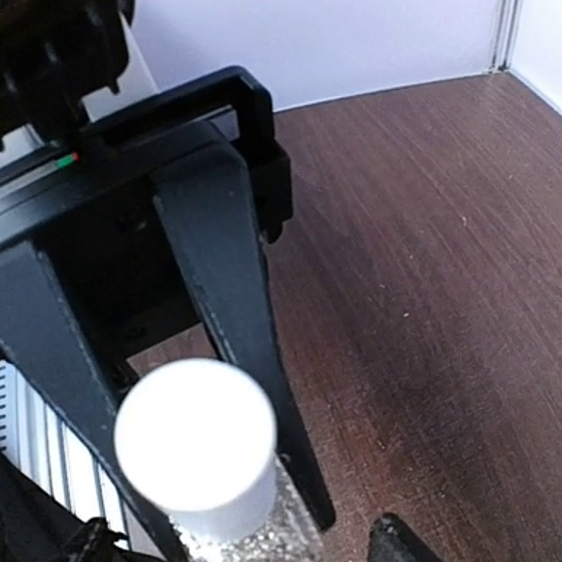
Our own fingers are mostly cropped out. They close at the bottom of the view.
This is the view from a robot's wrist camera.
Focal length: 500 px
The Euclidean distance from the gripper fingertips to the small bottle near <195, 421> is 6 cm.
